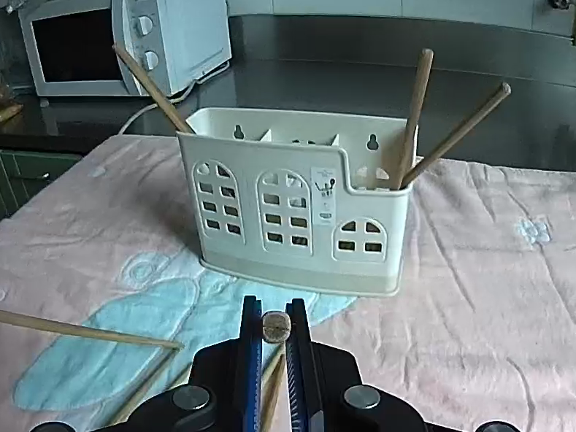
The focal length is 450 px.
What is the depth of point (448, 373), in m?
0.301
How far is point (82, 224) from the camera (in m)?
0.522
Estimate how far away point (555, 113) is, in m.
0.758
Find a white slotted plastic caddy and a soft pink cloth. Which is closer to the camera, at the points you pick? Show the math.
White slotted plastic caddy: pixel (290, 198), depth ≈ 35.7 cm
Soft pink cloth: pixel (554, 339), depth ≈ 31.0 cm
Compare the depths: 31.0 < 35.7
Closer to the camera: soft pink cloth
